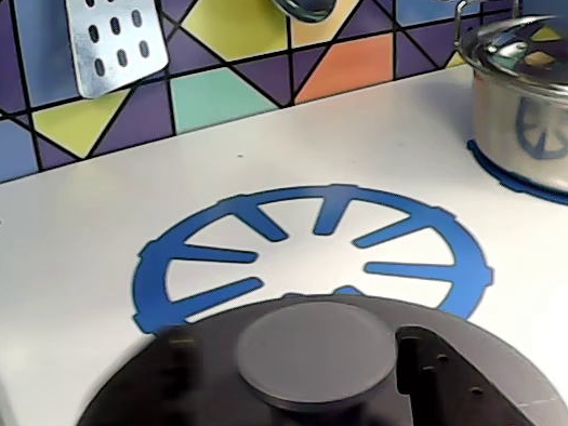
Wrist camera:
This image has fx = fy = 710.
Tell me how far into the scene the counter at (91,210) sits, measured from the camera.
25.6cm
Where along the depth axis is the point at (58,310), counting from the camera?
20.1cm
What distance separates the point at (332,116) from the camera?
32.7cm
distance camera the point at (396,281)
20.1cm
